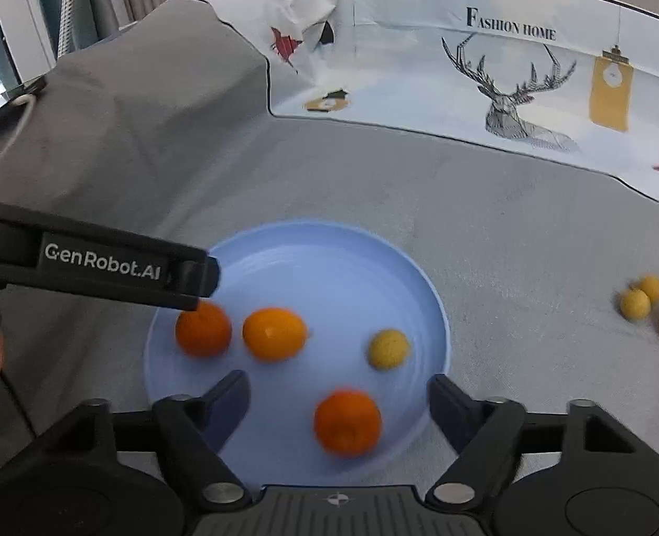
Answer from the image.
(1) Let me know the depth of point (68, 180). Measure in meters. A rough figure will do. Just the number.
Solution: 0.24
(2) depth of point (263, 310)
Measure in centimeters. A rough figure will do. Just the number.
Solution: 24
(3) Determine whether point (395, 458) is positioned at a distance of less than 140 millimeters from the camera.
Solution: No
